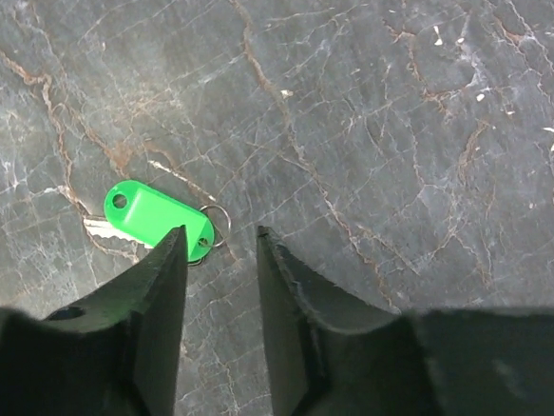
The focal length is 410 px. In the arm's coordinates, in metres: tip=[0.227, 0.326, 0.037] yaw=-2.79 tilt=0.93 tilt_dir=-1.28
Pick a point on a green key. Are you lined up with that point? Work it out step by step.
Green key: pixel (145, 213)
Where the gripper would land if it went straight down: (217, 230)
Error right in the picture ≈ -0.029 m
Error up in the picture ≈ 0.008 m
Picture right, in the arm's axes = (cos(yaw), sin(yaw)) = (cos(-2.79), sin(-2.79)) = (-0.939, -0.344)
Picture up, in the arm's axes = (-sin(yaw), cos(yaw)) = (0.344, -0.939)
Move = error right · picture right + error up · picture up = -0.029 · (-0.939, -0.344) + 0.008 · (0.344, -0.939) = (0.030, 0.002) m
Target = tip + move = (0.227, 0.326) + (0.030, 0.002) = (0.257, 0.328) m
Length of the move = √(0.030² + 0.002²) = 0.030 m
Lined up (within 0.02 m)? 0.030 ≥ 0.02, so no
